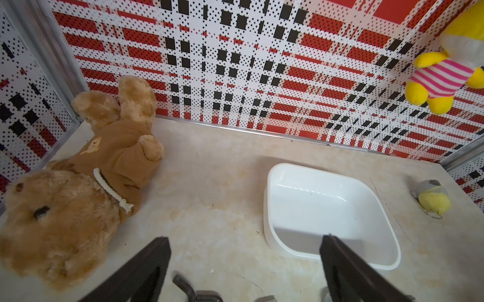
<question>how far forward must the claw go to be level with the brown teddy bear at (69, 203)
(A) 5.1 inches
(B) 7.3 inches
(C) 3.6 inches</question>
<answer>(C) 3.6 inches</answer>
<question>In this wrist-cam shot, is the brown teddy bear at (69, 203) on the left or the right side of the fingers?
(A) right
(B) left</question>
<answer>(B) left</answer>
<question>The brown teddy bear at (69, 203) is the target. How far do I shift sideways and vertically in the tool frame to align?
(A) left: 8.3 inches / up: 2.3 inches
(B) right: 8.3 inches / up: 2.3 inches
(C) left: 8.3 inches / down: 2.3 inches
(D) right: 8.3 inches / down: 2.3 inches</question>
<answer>(C) left: 8.3 inches / down: 2.3 inches</answer>
